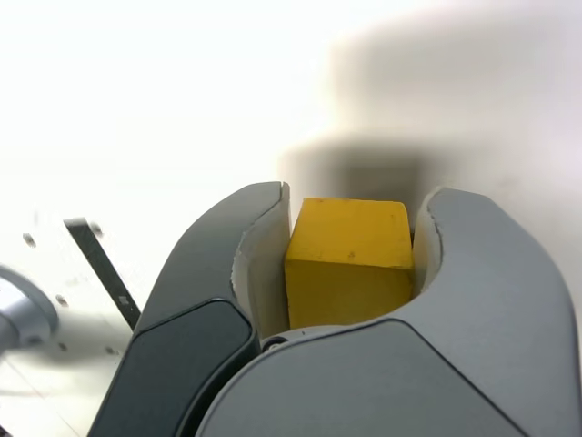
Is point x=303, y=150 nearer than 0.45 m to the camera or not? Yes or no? Yes
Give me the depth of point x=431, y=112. Roughly 0.195 m
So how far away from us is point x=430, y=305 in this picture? Roughly 0.064 m
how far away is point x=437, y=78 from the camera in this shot Roughly 0.185 m
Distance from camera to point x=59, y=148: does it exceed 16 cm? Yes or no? Yes
